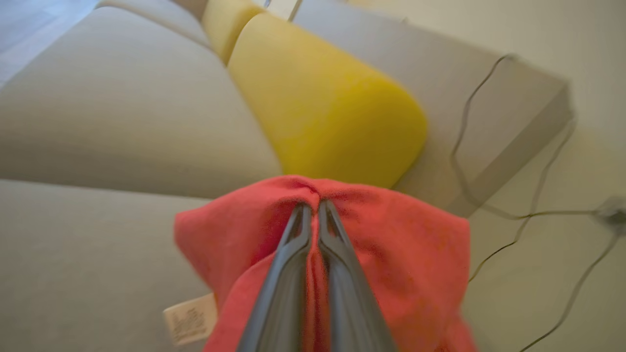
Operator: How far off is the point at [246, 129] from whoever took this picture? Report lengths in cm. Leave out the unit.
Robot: 71.5
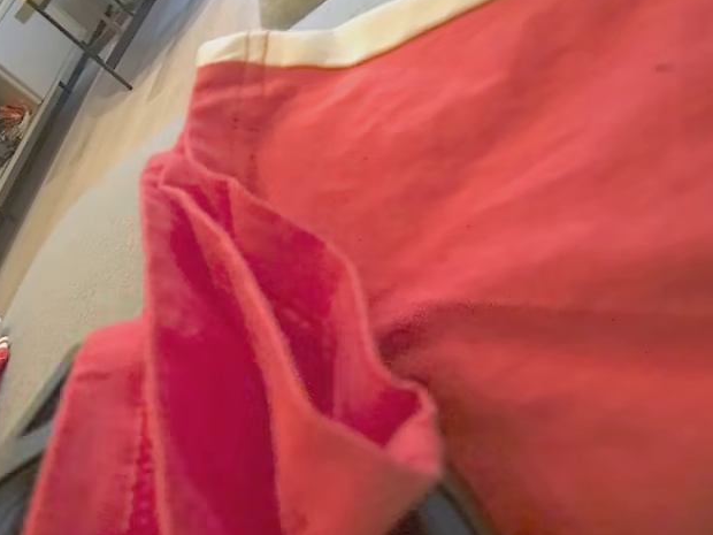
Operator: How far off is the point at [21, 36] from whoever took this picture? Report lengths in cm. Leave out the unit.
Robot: 199.7
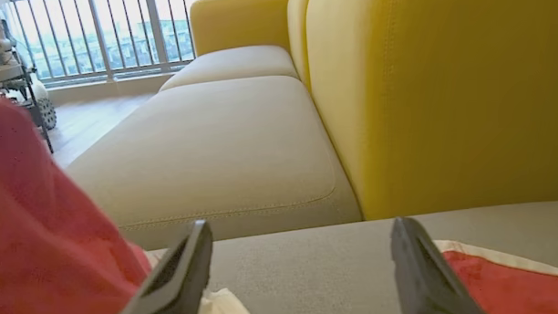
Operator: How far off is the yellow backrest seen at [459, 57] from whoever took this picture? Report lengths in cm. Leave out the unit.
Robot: 48.3
